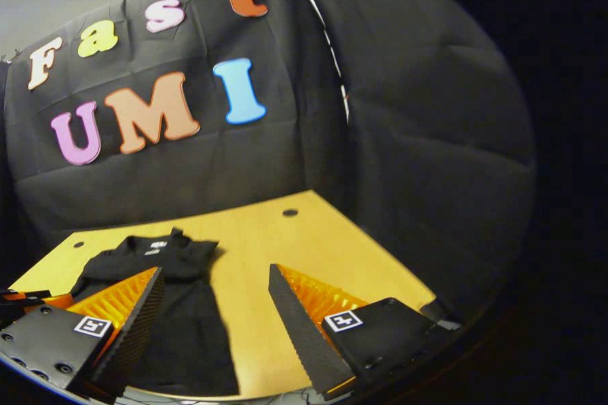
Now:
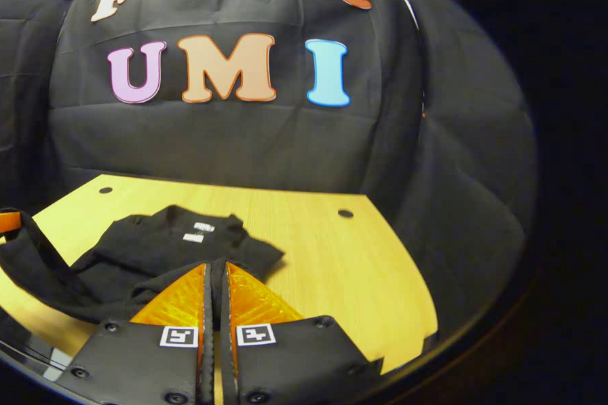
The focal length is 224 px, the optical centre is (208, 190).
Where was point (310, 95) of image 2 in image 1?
[229, 117]
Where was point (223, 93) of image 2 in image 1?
[154, 138]
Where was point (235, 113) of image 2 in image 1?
[169, 152]
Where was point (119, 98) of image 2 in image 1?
[70, 161]
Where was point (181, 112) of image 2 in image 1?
[125, 162]
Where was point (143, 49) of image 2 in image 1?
[78, 112]
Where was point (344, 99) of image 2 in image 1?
[260, 110]
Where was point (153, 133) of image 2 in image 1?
[106, 186]
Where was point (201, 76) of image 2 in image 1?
[131, 127]
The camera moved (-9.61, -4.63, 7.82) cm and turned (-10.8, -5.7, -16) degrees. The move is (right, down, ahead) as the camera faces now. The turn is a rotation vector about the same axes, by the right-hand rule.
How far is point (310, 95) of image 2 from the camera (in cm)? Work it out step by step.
Match in image 1: (229, 117)
Lens distortion: too large to triangulate
Depth by eye ≈ 67.8 cm
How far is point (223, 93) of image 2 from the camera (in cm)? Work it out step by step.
Match in image 1: (154, 138)
Lens distortion: too large to triangulate
Depth by eye ≈ 74.5 cm
